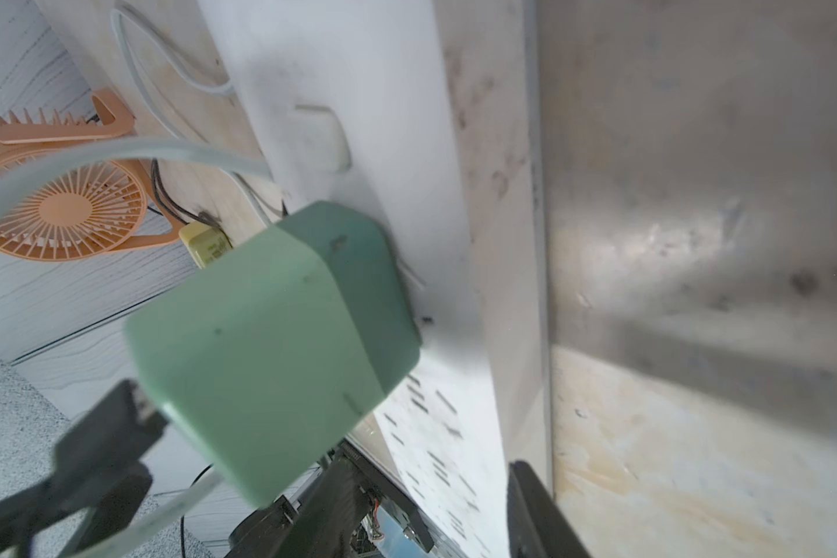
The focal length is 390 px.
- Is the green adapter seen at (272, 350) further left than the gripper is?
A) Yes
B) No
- A)
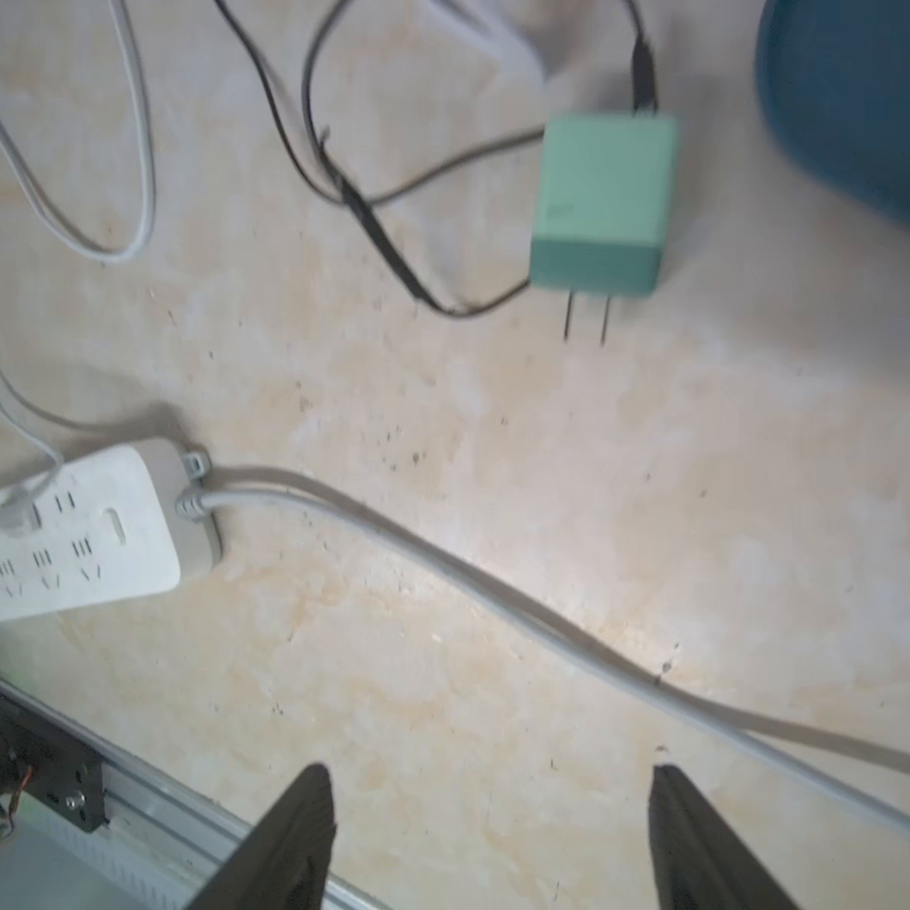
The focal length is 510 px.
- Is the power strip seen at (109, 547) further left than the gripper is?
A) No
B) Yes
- B)
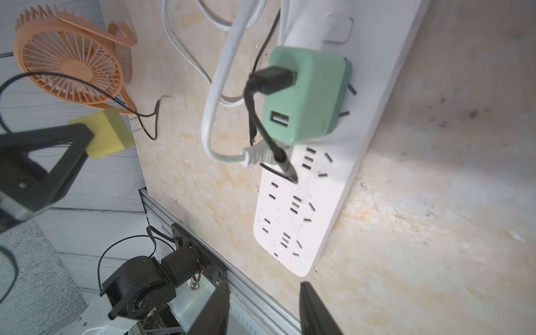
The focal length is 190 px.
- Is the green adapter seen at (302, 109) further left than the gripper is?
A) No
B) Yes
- A)
